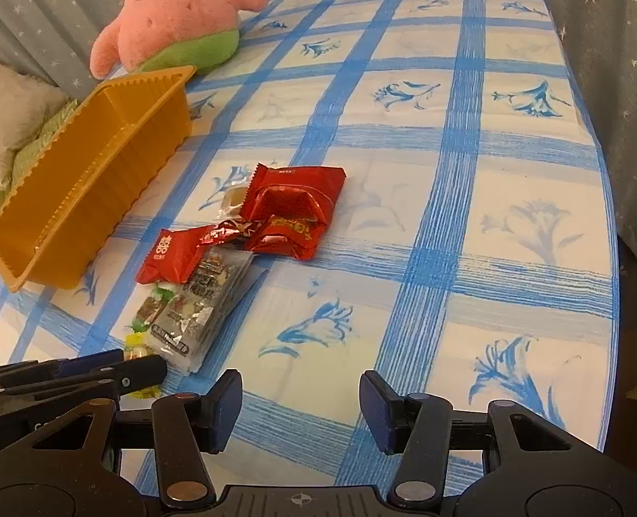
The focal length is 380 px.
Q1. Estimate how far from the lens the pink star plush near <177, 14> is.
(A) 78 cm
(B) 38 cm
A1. B

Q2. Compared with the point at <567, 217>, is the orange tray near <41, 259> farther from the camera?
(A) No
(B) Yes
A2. B

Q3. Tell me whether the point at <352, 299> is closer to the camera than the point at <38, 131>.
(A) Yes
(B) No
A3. A

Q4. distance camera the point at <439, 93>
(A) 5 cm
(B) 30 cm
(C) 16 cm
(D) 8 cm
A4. B

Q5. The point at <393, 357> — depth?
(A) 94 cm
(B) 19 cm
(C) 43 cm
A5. B

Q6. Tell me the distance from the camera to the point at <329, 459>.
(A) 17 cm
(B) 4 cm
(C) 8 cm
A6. A

